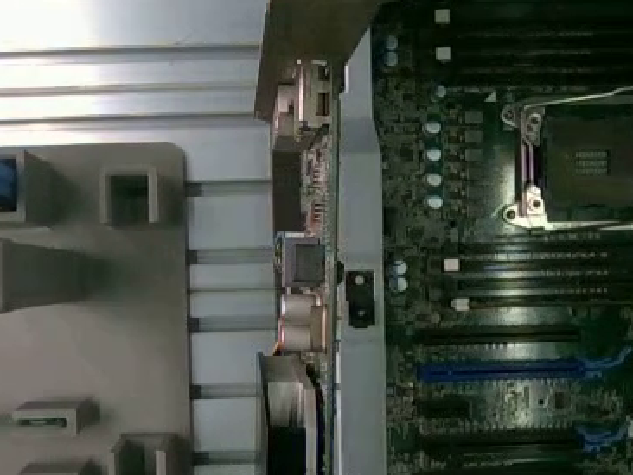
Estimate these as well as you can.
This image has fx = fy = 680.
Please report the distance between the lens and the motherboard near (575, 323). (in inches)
15.5 inches
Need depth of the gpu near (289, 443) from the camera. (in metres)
0.141 metres
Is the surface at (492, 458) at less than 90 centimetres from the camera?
yes
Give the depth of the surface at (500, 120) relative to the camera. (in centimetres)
39.7 centimetres
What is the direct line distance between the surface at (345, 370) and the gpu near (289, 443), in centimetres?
9.3 centimetres
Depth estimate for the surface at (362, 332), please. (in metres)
0.235 metres
